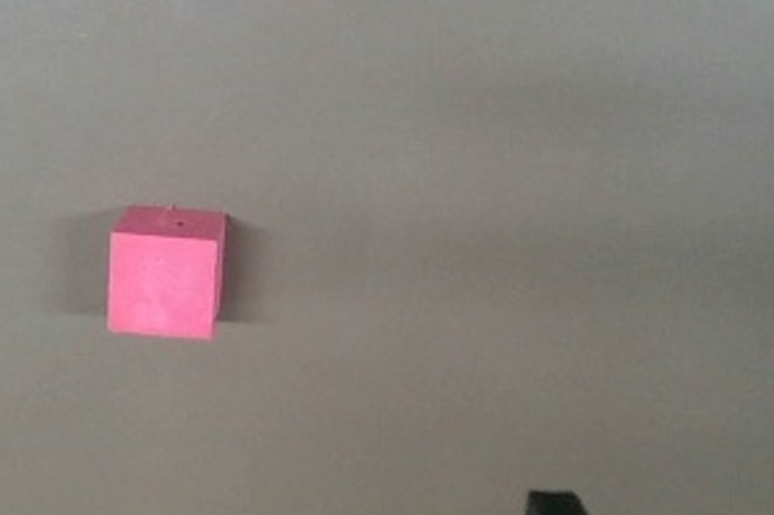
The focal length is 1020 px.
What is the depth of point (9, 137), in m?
0.614
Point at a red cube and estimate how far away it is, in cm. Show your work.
Position in the image: (166, 275)
Endpoints: (161, 334), (170, 206)
Span in the image = √((170 - 161)² + (334 - 206)²) = 128 px
True span ≈ 7.6 cm
Distance = focal length · true span / span in the image = 1020 · 7.6 / 128 = 60.6 cm
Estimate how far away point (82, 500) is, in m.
0.661
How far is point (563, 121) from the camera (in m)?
0.609
